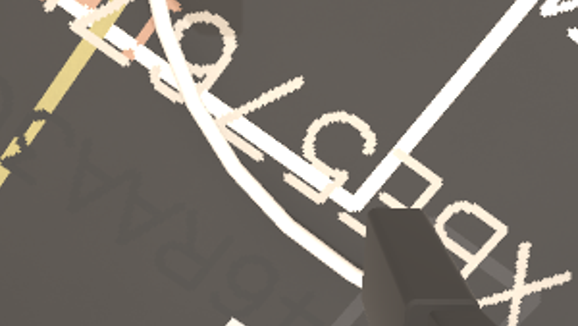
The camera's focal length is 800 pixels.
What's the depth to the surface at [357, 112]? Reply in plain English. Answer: 18.9cm from the camera.
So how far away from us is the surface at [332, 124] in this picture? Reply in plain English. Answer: I'd say 19.0cm.
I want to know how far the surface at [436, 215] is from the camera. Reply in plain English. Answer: 19.8cm from the camera.
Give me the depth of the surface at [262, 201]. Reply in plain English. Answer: It's about 19.1cm away.
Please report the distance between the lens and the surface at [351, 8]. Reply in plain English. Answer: I'd say 18.1cm.
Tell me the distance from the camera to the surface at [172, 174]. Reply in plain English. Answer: Maybe 19.2cm.
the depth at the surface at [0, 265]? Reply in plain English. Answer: That's 19.9cm.
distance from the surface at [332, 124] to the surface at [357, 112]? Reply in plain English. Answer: That's roughly 0.6cm.
